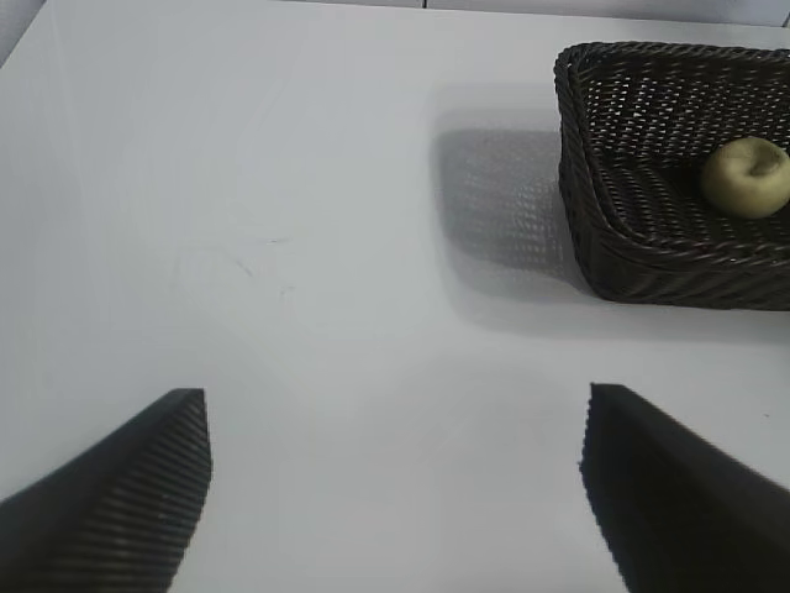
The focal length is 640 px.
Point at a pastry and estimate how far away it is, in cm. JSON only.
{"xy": [746, 176], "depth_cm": 46.7}
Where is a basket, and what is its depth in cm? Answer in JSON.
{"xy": [617, 222], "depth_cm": 36.6}
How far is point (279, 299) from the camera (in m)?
0.400
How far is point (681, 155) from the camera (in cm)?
51.2
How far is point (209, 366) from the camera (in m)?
0.369
